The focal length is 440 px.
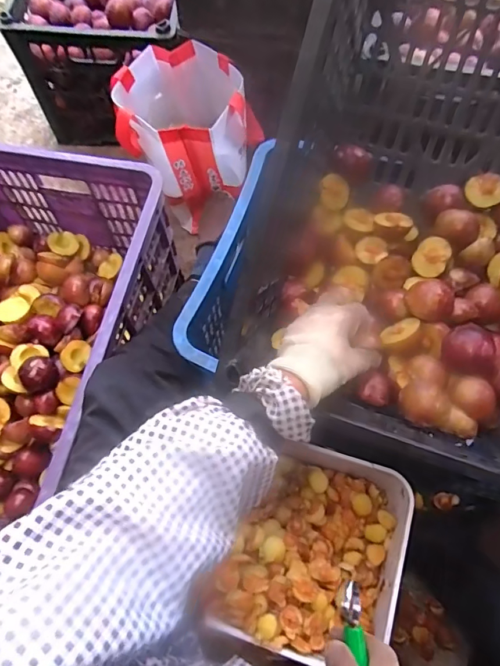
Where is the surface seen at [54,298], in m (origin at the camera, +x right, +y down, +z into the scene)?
(-0.320, -0.057, 0.720)

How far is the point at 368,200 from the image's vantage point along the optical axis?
60.3 cm

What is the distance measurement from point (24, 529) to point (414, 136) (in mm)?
613

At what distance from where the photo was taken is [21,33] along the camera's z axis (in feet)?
2.762

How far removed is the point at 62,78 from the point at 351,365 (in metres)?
0.914

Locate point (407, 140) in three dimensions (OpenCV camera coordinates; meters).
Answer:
(0.212, -0.258, 0.591)

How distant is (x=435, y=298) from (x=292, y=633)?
0.394 m

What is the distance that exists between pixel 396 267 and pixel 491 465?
0.248 metres

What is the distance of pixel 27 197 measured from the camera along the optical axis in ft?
2.502

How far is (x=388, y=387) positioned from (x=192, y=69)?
27.66 inches

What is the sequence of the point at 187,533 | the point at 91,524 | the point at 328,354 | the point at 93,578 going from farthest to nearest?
the point at 328,354 > the point at 187,533 > the point at 91,524 > the point at 93,578

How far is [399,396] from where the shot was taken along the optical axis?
0.477 metres

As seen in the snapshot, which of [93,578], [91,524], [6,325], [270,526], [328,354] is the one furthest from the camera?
[6,325]

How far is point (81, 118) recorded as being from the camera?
3.499 ft

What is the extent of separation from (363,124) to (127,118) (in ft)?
1.317

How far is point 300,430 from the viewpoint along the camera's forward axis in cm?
37.3

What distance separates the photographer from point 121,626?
9.60 inches

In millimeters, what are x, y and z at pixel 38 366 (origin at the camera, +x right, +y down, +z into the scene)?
(-325, 51, 676)

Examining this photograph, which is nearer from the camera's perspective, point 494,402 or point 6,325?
point 494,402

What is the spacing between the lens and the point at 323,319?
44.5 cm

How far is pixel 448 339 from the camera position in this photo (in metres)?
0.495

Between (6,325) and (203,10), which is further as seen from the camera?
(203,10)

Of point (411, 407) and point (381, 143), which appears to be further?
point (381, 143)
